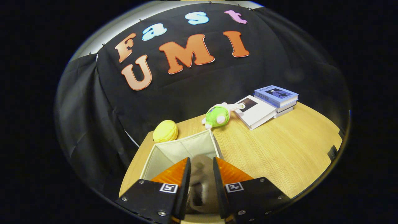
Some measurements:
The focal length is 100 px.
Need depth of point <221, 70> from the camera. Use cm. 67.6 centimetres
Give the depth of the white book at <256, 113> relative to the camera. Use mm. 451 millimetres
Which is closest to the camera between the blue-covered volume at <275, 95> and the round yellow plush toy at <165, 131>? the blue-covered volume
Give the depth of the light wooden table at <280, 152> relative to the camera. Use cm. 25.6 centimetres
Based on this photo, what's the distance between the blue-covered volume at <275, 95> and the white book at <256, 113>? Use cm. 17.2 centimetres
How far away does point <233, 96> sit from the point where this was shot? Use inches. 30.6 inches
